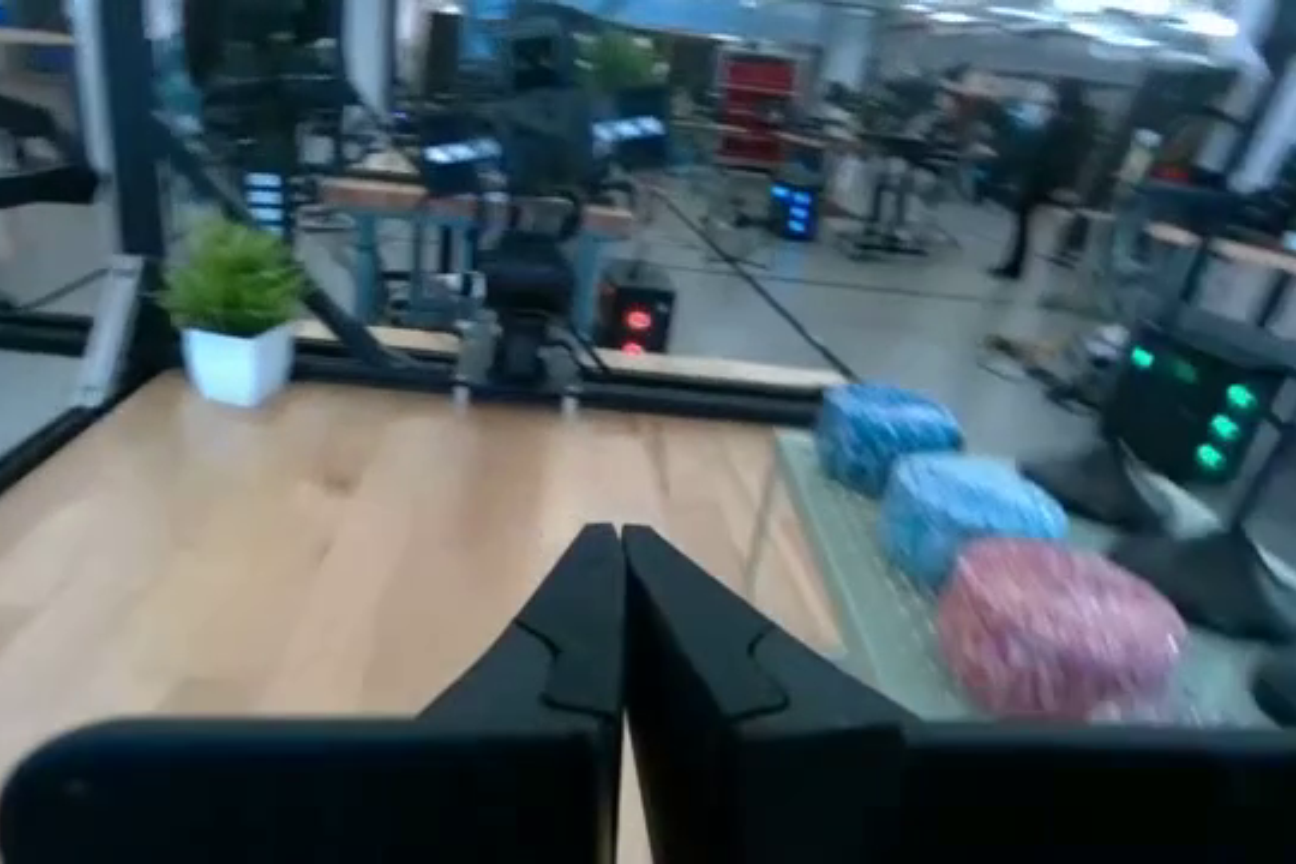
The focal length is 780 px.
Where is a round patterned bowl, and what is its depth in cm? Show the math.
Pixel: (963, 500)
Opposite edges: (880, 543), (1023, 480)
Size in the image = √((1023 - 880)² + (543 - 480)²) = 156 px
Physical size ≈ 6.1 cm
Depth = focal length · physical size / size in the image = 780 · 6.1 / 156 = 30.5 cm
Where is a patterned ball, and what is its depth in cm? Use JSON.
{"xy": [1059, 632], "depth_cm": 21.9}
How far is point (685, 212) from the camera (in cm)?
519.0
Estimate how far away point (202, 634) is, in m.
0.429
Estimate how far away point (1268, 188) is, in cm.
327.4
